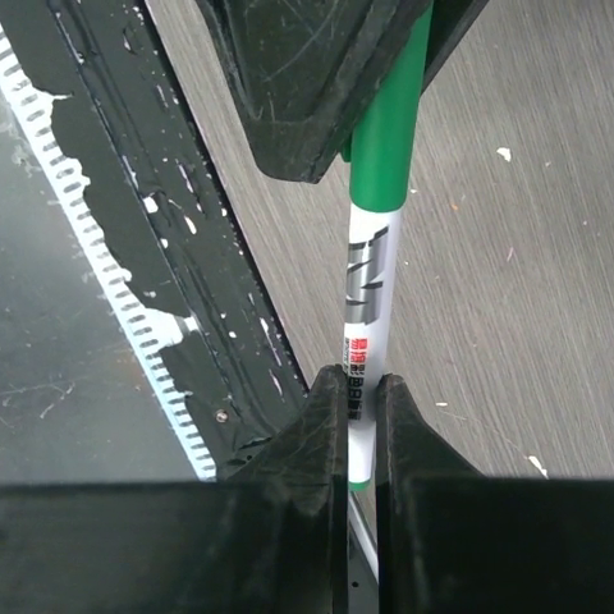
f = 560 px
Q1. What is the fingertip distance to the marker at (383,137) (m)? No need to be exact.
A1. Something like 0.07 metres.

